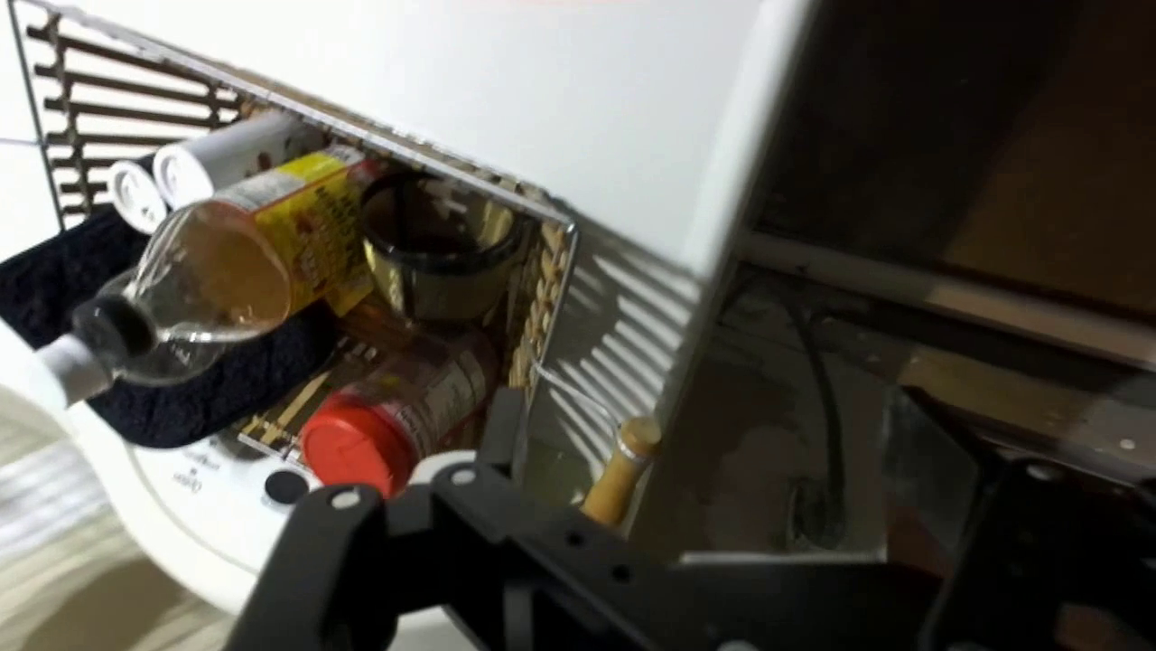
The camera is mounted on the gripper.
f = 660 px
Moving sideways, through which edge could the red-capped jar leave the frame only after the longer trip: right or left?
right

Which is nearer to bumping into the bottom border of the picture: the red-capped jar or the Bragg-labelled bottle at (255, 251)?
the red-capped jar

